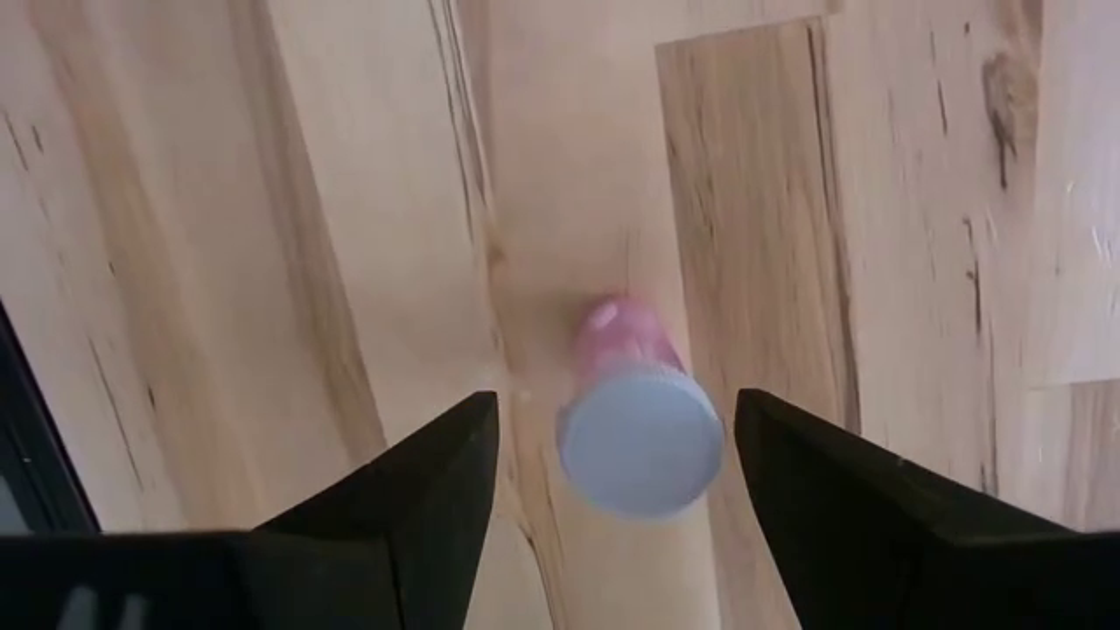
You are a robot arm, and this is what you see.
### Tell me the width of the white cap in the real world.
Best guess: 2.6 centimeters.

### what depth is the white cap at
Around 9.1 centimeters.

